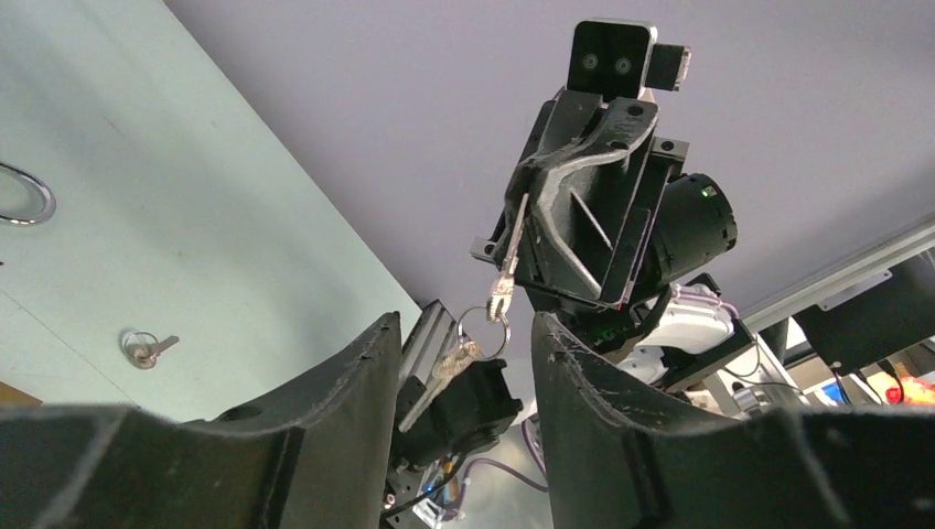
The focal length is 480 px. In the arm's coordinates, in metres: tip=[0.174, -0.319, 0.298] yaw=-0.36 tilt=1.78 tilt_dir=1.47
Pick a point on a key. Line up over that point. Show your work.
Key: pixel (449, 366)
Spot straight below the gripper: below the picture
Error right in the picture ≈ 0.170 m
Error up in the picture ≈ 0.238 m
Picture right, in the arm's axes = (cos(yaw), sin(yaw)) = (cos(-0.36), sin(-0.36)) = (0.936, -0.352)
Picture up, in the arm's axes = (-sin(yaw), cos(yaw)) = (0.352, 0.936)
Move = error right · picture right + error up · picture up = 0.170 · (0.936, -0.352) + 0.238 · (0.352, 0.936) = (0.243, 0.163) m
Target = tip + move = (0.174, -0.319) + (0.243, 0.163) = (0.417, -0.156) m
Length of the move = √(0.243² + 0.163²) = 0.293 m
Lined up before the move (within 0.02 m)? 0.293 ≥ 0.02, so no
